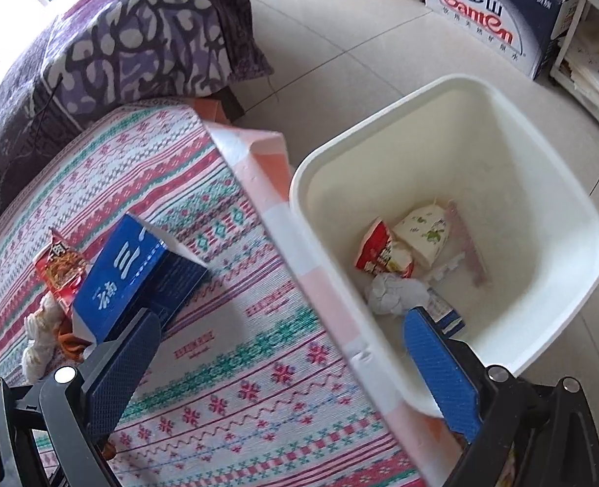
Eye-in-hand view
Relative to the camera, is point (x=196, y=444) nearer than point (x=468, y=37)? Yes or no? yes
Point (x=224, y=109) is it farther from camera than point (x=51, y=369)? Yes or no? yes
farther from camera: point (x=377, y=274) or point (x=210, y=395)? point (x=377, y=274)
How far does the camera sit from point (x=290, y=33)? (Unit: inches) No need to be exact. roughly 25 inches
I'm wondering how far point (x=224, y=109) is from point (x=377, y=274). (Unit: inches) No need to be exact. roughly 17 inches
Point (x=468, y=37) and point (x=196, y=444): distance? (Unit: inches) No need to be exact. roughly 35 inches
